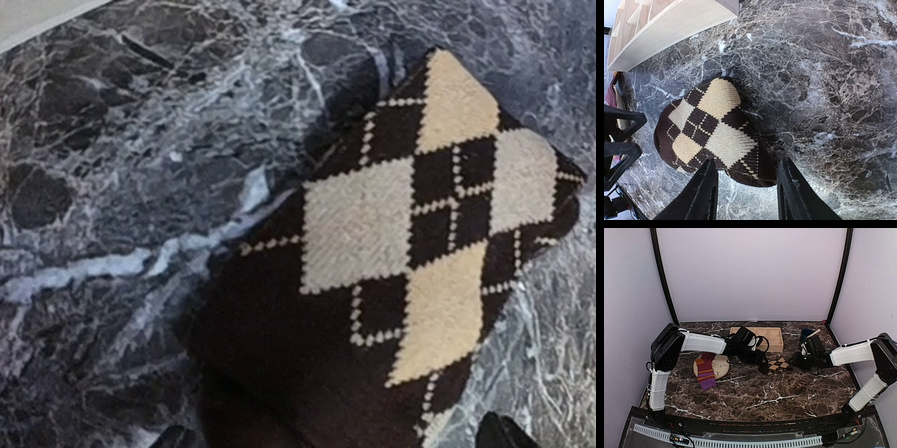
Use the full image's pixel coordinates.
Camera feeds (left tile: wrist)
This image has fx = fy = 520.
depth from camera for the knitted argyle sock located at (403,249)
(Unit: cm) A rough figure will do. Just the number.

14

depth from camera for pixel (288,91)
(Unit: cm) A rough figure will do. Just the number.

15

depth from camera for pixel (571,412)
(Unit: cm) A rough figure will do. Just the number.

20

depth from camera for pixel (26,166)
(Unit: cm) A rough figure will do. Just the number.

12

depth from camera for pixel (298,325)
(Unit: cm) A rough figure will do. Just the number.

13

